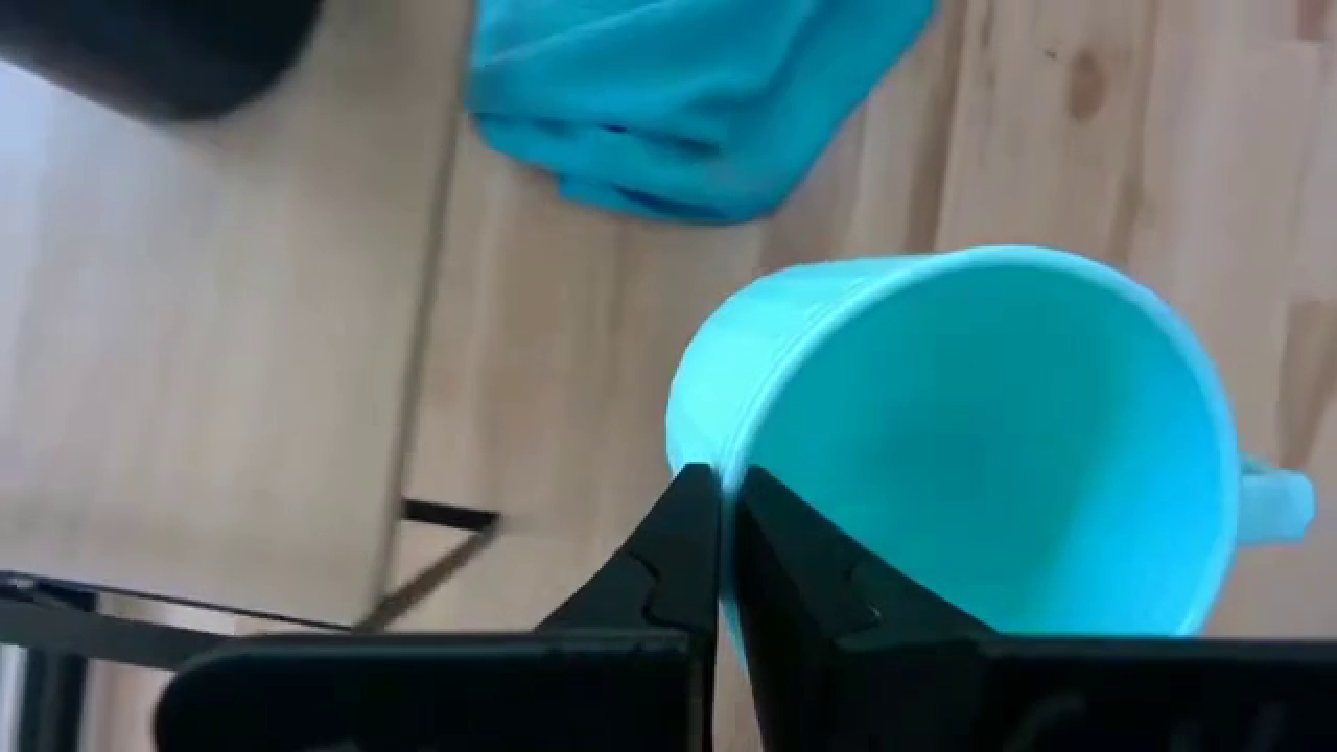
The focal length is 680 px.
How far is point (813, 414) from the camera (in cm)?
14.8
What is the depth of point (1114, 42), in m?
0.338
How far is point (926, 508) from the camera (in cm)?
15.0
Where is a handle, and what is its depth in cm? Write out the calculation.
Location: (1275, 504)
Opposite edges: (1275, 544), (1280, 469)
Size in the image = √((1280 - 1275)² + (544 - 469)²) = 75 px
Physical size ≈ 1.4 cm
Depth = focal length × physical size / size in the image = 680 × 1.4 / 75 = 12.7 cm
